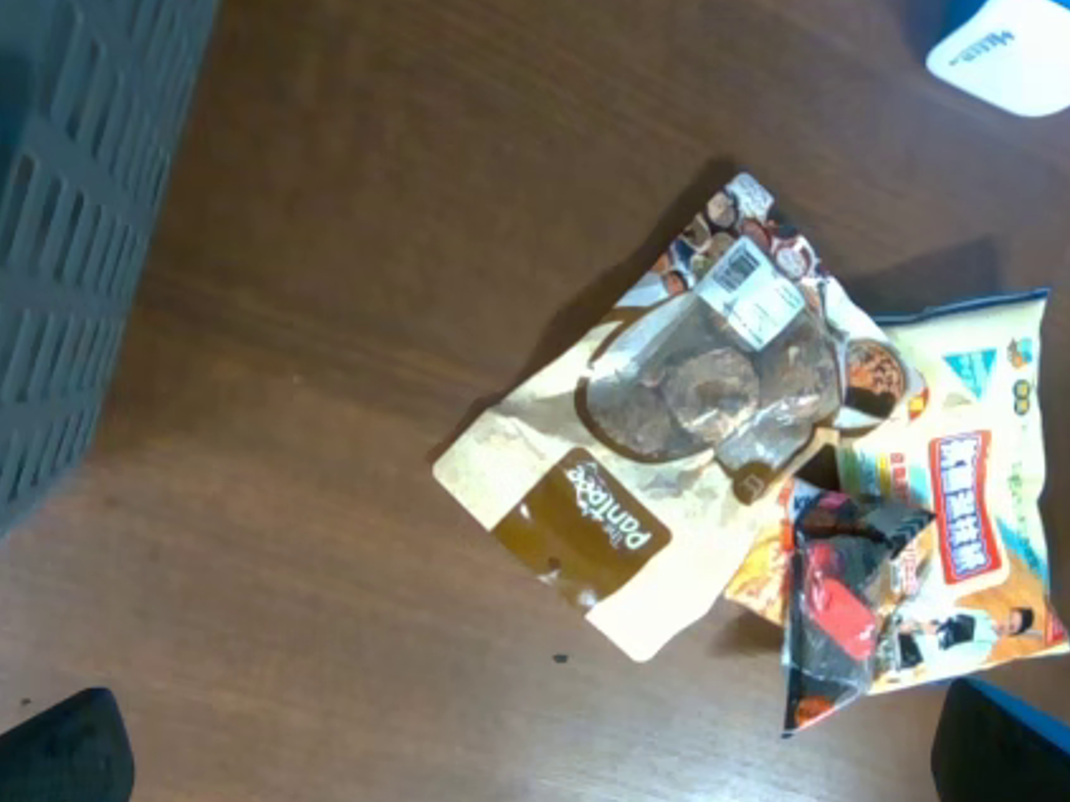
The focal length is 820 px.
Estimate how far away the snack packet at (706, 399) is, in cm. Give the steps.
Physical size ≈ 22.1 cm
Edges: (536, 570), (830, 276)
Size in the image = √((830 − 536)² + (570 − 276)²) = 416 px
Depth = focal length × physical size ÷ size in the image = 820 × 22.1 ÷ 416 = 43.6 cm
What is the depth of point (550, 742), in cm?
45.7
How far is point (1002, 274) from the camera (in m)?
0.490
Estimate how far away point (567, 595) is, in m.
0.431
